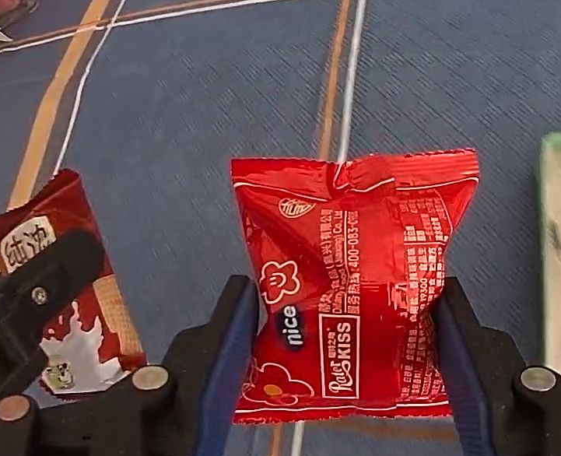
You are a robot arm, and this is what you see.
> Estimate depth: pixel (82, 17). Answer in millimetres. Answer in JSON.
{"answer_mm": 357}
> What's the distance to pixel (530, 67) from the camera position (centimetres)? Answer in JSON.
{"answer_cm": 20.0}
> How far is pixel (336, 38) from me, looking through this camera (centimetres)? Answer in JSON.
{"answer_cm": 24.7}
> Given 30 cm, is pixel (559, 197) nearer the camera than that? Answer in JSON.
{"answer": true}
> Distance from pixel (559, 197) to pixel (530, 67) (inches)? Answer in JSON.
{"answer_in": 3.3}
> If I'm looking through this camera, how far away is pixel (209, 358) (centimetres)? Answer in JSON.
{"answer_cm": 8.8}
